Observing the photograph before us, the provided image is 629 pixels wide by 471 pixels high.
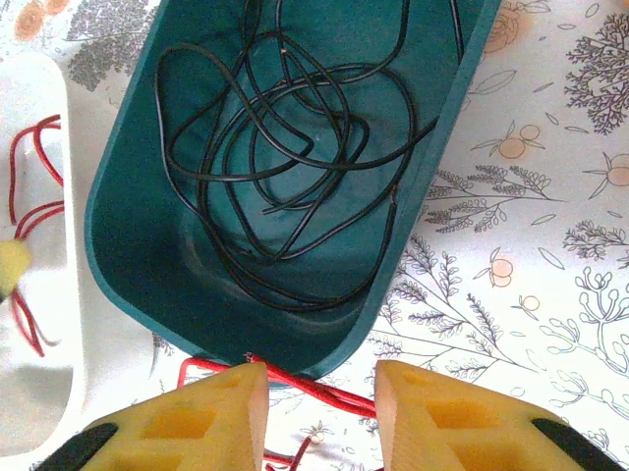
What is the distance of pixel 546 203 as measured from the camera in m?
0.181

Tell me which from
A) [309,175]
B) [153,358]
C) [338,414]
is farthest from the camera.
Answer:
[153,358]

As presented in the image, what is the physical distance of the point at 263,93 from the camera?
0.781 ft

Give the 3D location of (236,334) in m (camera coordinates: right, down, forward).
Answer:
(-0.040, 0.049, 0.190)

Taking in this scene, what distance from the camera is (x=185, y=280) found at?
0.237m

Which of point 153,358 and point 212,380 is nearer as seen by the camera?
point 212,380

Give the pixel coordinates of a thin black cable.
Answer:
[295,162]

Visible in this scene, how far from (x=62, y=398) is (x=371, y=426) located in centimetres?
23.1

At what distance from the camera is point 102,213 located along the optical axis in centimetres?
20.1

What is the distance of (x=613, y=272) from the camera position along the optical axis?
168 mm

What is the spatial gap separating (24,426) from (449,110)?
0.316m

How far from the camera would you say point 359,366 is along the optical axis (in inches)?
8.03

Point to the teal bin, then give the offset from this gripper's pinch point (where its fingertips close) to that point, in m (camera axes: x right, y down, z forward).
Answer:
(118, 245), offset (-0.110, -0.030, 0.115)

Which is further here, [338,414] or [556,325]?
[338,414]

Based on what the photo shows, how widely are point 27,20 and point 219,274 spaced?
33.1cm

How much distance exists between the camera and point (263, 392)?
0.088 m

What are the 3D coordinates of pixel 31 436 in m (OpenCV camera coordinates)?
(-0.168, 0.119, 0.224)

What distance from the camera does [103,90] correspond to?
305 millimetres

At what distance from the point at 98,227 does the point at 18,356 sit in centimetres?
18.8
